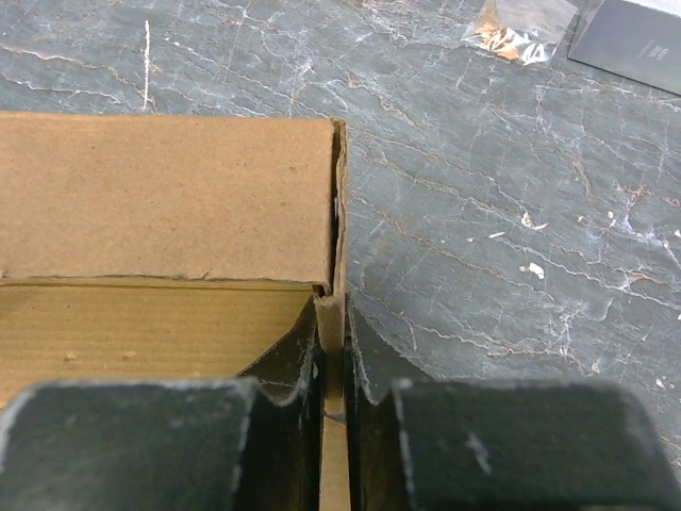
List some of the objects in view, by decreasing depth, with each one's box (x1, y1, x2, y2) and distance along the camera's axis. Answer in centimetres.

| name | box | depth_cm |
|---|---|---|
| clear plastic bag | [462, 0, 578, 66] | 24.8 |
| dark gray box | [568, 0, 681, 95] | 21.8 |

